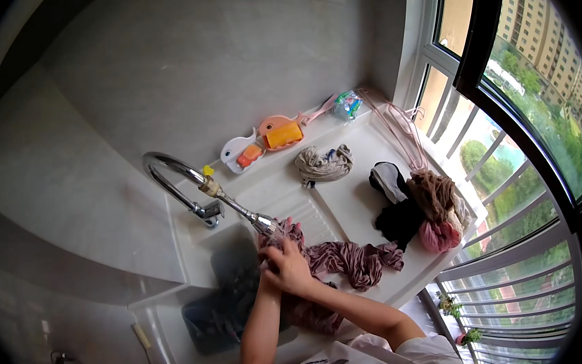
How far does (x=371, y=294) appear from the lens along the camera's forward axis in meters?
0.465

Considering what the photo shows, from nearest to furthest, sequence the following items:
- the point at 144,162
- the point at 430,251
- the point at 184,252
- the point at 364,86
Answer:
the point at 144,162
the point at 430,251
the point at 184,252
the point at 364,86

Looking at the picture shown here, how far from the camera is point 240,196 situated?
0.672 m

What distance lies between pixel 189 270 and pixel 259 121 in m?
0.509

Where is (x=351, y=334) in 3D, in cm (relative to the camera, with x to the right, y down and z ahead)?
(16.4, 39.7, 43.4)

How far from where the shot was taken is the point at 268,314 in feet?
1.364

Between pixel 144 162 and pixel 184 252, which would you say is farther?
pixel 184 252

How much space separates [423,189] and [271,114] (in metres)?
0.505

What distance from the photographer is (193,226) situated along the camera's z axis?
0.678 m

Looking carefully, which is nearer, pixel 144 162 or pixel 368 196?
pixel 144 162

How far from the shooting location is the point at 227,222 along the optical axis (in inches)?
25.94

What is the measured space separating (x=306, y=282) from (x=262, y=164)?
1.276ft

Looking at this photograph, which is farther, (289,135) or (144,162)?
(289,135)

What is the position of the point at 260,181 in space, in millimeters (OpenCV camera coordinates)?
(-95, -3, 671)

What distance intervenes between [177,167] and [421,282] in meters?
0.639

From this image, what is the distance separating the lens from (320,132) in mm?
693

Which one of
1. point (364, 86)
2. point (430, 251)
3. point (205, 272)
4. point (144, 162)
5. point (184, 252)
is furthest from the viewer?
point (364, 86)

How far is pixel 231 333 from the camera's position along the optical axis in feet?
1.832

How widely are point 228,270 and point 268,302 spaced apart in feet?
0.965

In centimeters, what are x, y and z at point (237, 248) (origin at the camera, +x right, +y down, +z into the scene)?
(-18.0, 22.8, 68.1)

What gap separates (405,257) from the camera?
1.615 ft

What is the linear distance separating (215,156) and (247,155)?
0.109 m

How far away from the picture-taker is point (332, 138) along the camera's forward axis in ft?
2.266
